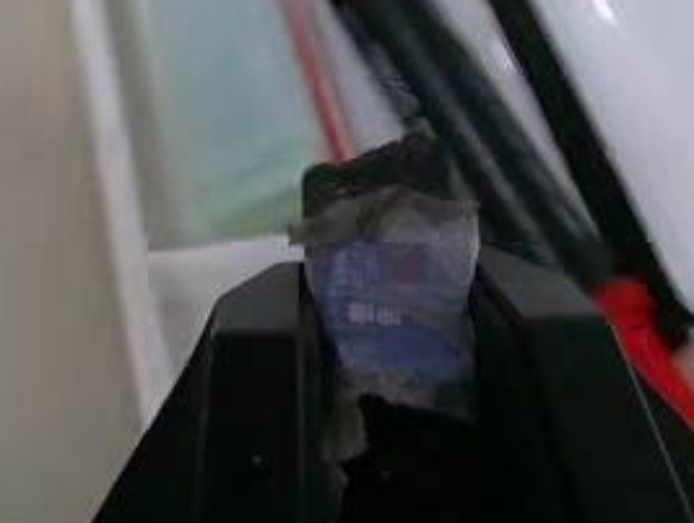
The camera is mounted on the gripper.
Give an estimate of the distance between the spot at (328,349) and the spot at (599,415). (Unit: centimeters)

Around 2.3 centimeters.

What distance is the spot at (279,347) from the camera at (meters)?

About 0.075 meters.

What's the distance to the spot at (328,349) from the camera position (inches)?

It's roughly 3.3 inches from the lens.

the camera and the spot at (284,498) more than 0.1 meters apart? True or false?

false

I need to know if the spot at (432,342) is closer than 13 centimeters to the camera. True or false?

true

